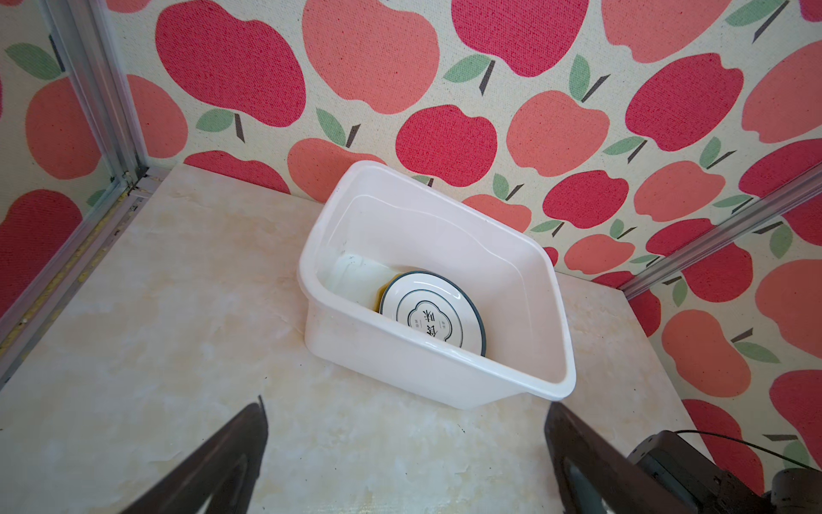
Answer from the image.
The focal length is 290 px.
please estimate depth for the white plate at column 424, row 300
0.480 m
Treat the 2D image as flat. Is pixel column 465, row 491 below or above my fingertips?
below
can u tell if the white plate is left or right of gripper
right
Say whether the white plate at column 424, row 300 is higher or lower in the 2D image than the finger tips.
higher
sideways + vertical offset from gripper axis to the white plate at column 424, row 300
0.037 m to the right, then 0.196 m down
